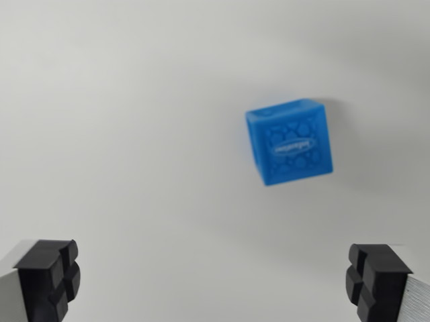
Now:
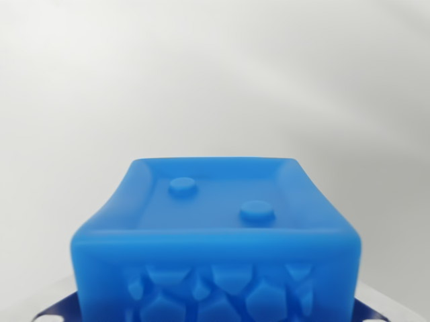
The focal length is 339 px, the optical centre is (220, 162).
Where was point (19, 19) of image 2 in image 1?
[53, 62]
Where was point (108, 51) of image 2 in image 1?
[126, 74]
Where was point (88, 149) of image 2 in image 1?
[124, 155]
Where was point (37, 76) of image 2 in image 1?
[74, 104]
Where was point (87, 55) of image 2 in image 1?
[111, 80]
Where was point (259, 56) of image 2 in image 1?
[245, 54]
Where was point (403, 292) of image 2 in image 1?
[404, 226]
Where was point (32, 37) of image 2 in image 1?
[66, 75]
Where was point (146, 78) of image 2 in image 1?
[160, 89]
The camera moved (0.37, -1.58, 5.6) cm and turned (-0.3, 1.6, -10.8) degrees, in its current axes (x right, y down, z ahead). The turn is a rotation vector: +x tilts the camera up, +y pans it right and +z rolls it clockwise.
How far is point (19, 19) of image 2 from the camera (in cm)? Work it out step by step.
In image 1: (53, 62)
Lens distortion: small
Corrected for the turn = (53, 62) rotated by (0.3, -1.6, 10.8) degrees = (63, 28)
Shift in x = 63 - 19 = 44 px
Pixels from centre = 63 - 220 = -157 px
Depth = (focal length × move right - pixels from centre × move ahead) / shift = (339 × 0.37 - (-157) × 5.6) / 44 = (125.43 - (-879.2)) / 44 = 1004.63 / 44 = 22.8 cm
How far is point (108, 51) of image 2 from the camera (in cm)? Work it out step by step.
In image 1: (126, 74)
Lens distortion: small
Corrected for the turn = (126, 74) rotated by (0.3, -1.6, 10.8) degrees = (134, 54)
Shift in x = 134 - 108 = 26 px
Pixels from centre = 134 - 220 = -86 px
Depth = (focal length × move right - pixels from centre × move ahead) / shift = (339 × 0.37 - (-86) × 5.6) / 26 = (125.43 - (-481.6)) / 26 = 607.03 / 26 = 23.3 cm
